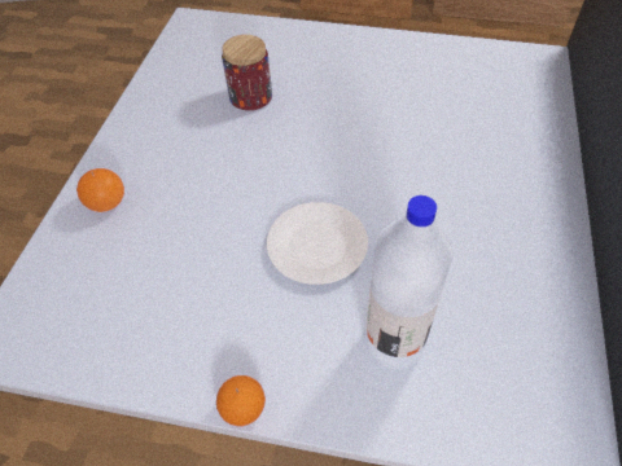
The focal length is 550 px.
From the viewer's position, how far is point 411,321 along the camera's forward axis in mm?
668

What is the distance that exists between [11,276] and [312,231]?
1.603 feet

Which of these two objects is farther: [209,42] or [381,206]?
[209,42]

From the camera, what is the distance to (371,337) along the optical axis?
75.4 cm

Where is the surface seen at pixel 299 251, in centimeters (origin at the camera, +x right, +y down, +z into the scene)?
(-1.8, 3.1, 90.5)

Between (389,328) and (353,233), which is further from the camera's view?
(353,233)

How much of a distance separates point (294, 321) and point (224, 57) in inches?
20.66

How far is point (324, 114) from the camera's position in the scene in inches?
43.61

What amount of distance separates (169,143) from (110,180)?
174 millimetres

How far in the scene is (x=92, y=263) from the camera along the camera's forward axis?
0.91 m

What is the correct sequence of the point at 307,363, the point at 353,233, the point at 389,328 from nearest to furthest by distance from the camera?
the point at 389,328 → the point at 307,363 → the point at 353,233

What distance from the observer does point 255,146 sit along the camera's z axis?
105.8 centimetres

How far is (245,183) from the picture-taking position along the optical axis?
1003 mm

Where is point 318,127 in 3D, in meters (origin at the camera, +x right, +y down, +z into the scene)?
(0.014, -0.208, 1.086)

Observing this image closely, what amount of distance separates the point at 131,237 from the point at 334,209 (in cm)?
34.6

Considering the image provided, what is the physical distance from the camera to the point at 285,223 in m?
0.93

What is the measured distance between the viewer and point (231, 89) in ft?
3.57

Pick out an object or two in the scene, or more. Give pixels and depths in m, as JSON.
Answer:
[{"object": "plate", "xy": [316, 244], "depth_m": 0.913}, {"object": "jar", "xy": [246, 71], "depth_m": 1.037}, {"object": "bottle", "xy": [406, 285], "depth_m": 0.603}]
